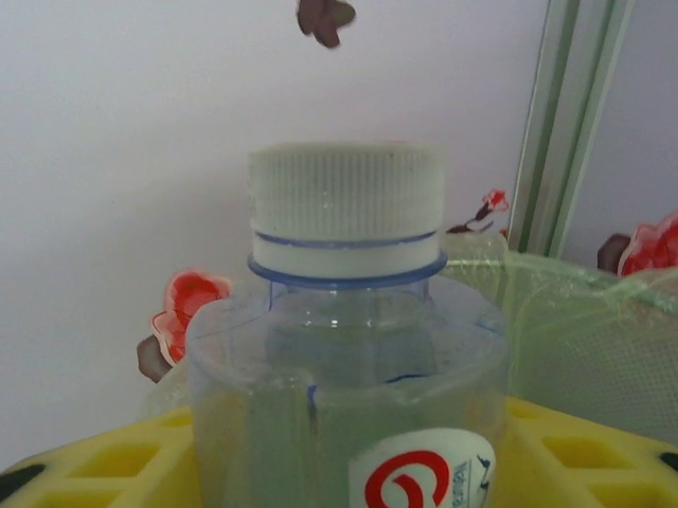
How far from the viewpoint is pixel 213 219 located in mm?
241

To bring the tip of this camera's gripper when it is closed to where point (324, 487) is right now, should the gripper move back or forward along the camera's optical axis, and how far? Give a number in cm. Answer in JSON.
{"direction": "back", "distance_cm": 3.2}

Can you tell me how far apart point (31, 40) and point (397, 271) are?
0.189m

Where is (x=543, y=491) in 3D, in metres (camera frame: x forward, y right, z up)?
(0.059, 0.029, -0.034)

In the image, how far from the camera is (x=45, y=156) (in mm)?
189

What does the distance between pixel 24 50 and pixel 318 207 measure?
0.177m

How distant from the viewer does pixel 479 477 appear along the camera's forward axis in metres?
0.067

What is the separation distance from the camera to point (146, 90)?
0.193 meters

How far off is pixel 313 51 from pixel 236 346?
0.188m

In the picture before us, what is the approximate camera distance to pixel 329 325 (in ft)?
0.241

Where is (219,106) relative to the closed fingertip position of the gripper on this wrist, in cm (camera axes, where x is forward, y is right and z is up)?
(11.7, -6.4, 11.2)

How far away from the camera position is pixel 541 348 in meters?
0.230

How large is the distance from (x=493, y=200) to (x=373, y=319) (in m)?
0.294

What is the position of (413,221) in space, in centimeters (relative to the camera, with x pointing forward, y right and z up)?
(7.0, 1.2, 0.6)

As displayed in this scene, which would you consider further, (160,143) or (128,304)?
(128,304)

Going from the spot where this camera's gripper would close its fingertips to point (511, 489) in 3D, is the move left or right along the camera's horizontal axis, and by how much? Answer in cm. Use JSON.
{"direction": "right", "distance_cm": 2.7}

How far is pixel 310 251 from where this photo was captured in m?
0.070

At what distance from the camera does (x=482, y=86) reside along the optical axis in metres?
0.272

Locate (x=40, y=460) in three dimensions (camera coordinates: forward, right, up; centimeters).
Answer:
(6.6, -4.8, -3.3)

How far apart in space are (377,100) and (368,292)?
0.653 feet

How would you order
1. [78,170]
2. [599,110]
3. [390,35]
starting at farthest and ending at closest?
[599,110] > [390,35] > [78,170]

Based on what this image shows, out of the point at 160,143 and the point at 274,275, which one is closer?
the point at 274,275

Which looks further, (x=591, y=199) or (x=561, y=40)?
(x=591, y=199)

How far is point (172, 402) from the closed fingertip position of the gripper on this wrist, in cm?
9.7

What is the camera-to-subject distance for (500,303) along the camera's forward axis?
0.226 meters

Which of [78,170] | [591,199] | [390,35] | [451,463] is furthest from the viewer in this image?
[591,199]

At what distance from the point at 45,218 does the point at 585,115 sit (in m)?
0.336
